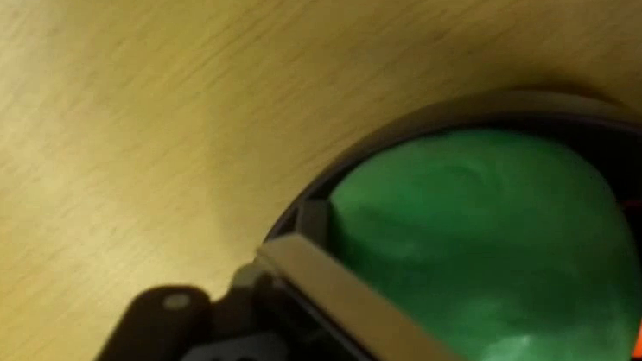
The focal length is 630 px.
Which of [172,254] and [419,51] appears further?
[172,254]

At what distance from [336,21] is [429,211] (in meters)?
0.101

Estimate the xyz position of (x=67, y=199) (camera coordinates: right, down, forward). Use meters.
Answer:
(-0.107, 0.007, 0.279)

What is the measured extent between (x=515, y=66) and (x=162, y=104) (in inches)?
5.19

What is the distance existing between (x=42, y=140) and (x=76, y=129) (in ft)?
0.056

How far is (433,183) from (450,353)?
0.056 meters

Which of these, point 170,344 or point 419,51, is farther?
point 419,51

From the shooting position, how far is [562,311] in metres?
0.127

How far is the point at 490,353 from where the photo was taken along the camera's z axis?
0.128 meters

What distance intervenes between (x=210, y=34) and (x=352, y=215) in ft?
0.361

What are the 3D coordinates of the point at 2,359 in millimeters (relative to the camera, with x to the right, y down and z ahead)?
(-164, 92, 345)

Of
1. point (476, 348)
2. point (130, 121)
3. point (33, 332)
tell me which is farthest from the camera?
point (33, 332)

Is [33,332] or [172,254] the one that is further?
[33,332]

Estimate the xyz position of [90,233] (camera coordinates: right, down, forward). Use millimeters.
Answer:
(-101, 23, 287)

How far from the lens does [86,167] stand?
0.268m

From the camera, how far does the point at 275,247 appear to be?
0.127 meters

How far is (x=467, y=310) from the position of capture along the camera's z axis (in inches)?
5.07

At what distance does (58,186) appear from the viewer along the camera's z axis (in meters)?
0.277

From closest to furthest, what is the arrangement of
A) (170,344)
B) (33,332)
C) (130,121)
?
(170,344)
(130,121)
(33,332)

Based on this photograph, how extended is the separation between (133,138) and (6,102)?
5.2 centimetres

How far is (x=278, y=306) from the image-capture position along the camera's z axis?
11.3 centimetres

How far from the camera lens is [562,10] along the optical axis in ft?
0.650

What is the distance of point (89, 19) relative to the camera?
233 mm
